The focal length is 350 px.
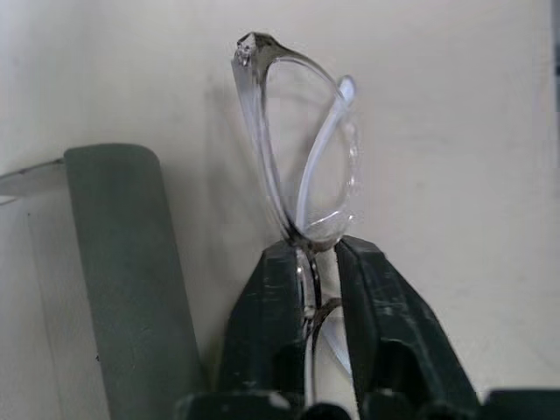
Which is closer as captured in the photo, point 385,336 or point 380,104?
point 385,336

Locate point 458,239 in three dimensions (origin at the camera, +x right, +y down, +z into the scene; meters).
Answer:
(0.057, 0.009, 0.109)

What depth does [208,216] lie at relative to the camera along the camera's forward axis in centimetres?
11.6

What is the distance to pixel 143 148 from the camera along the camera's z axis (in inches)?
4.21

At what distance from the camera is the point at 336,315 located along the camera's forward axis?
104 mm

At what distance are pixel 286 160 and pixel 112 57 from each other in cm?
7.8

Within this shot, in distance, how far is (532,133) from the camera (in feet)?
0.354

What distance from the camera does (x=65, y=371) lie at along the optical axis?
0.411 ft

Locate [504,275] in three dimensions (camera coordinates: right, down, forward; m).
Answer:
(0.070, 0.020, 0.107)

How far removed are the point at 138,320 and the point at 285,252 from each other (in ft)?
0.149

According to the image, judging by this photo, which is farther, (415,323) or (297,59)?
(297,59)

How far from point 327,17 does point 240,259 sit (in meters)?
0.086

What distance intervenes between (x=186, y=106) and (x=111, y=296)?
67 mm

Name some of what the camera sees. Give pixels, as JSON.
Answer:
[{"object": "glasses", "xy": [302, 167]}]

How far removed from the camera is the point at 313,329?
0.334 ft

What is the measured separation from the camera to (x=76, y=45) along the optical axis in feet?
0.419

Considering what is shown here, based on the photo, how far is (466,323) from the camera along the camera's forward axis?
0.354 ft

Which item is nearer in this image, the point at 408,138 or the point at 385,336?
the point at 385,336
